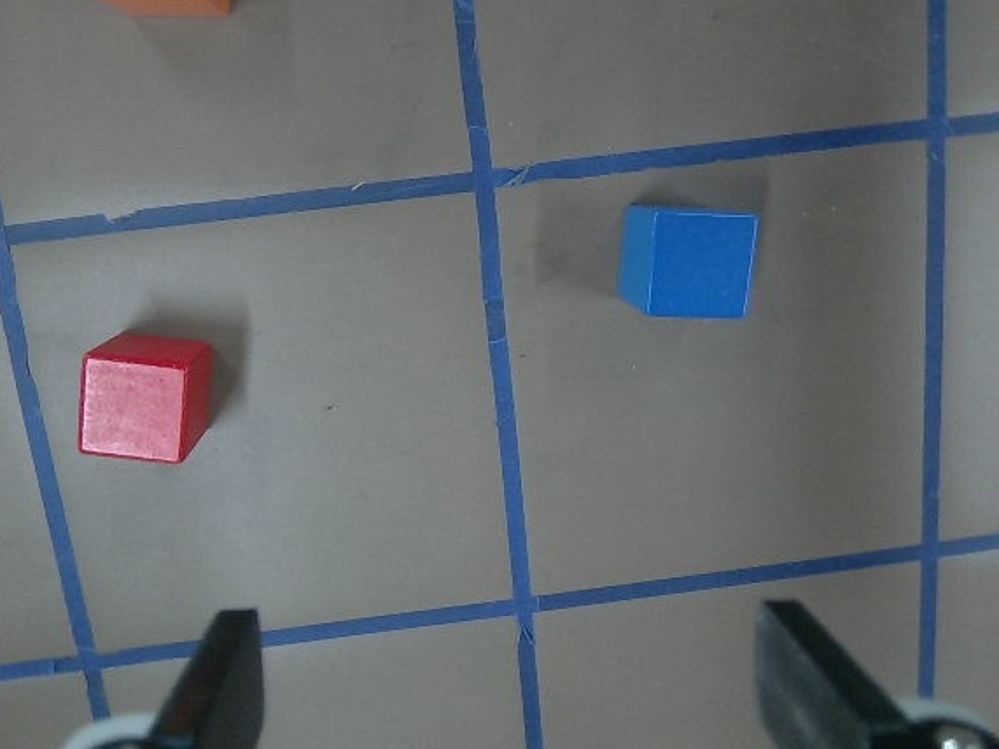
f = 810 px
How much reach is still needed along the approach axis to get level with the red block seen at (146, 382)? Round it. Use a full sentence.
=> Counting only the direction the gripper points, the red block seen at (146, 382) is ahead of the jaw tips by 8 inches.
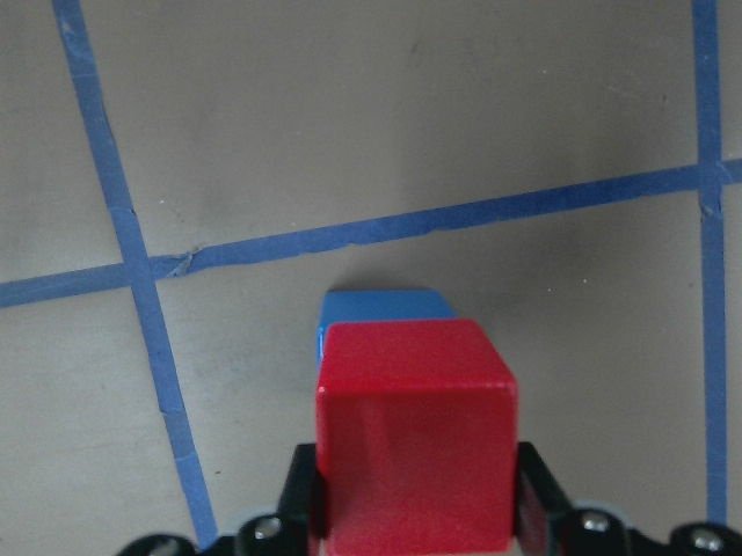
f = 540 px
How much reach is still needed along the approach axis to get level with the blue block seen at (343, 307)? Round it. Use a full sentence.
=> Counting only the direction the gripper points, the blue block seen at (343, 307) is ahead of the jaw tips by 2 inches.
